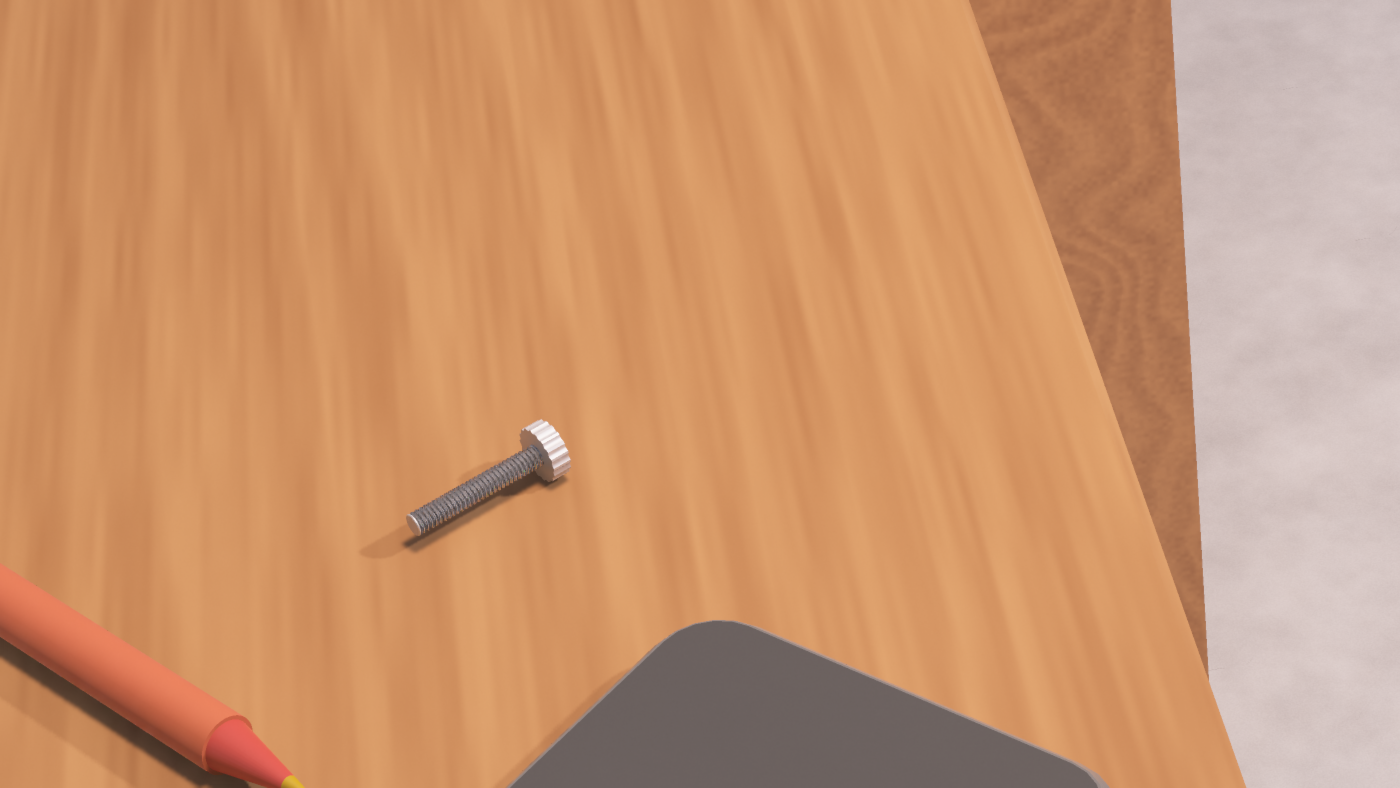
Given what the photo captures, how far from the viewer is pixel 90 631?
516 mm

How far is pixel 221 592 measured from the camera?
0.53 metres

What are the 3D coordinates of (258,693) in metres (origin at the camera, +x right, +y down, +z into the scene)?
(-0.066, 0.045, 0.514)

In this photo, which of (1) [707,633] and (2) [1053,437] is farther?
(2) [1053,437]

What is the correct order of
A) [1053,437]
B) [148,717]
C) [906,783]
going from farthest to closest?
[1053,437]
[148,717]
[906,783]

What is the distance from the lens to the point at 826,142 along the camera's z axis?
2.005 feet

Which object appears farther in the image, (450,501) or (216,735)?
(450,501)

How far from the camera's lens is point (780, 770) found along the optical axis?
0.47 meters

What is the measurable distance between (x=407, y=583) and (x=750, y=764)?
0.257 feet

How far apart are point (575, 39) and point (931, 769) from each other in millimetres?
223

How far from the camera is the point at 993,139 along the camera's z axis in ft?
1.98

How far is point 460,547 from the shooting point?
53.5 cm

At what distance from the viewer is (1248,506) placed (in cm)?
163.9

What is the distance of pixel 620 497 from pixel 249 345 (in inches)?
3.27

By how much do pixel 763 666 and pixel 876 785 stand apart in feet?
0.10

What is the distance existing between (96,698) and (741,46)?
0.20m

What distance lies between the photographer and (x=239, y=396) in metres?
0.57

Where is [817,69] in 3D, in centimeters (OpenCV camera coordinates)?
(2.2, -6.0, 63.0)

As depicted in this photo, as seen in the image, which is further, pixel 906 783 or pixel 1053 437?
pixel 1053 437

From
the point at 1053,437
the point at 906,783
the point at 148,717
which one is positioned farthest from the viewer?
the point at 1053,437

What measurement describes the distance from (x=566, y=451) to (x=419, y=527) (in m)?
0.03

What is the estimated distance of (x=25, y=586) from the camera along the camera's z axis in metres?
0.53

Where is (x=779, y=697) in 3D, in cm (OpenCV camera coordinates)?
(1.1, 4.3, 48.6)
